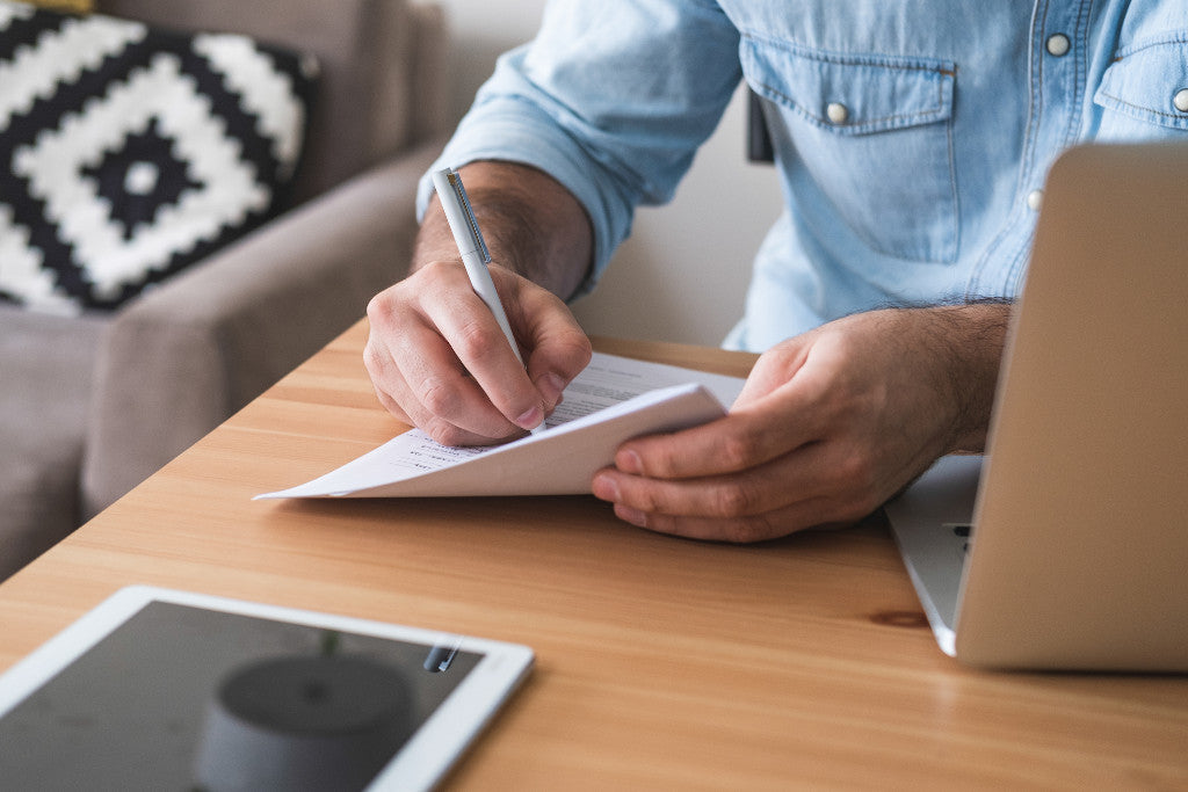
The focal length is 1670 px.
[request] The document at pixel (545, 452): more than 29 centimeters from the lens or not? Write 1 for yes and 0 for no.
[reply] 1
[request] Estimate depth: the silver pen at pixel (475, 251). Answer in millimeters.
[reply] approx. 793 millimeters
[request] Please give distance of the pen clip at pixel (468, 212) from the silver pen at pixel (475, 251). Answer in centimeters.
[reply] approx. 2.4 centimeters
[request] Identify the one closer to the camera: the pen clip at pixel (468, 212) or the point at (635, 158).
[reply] the pen clip at pixel (468, 212)
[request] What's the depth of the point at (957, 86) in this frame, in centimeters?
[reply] approx. 104.0 centimeters
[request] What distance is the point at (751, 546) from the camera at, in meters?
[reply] approx. 0.741 meters
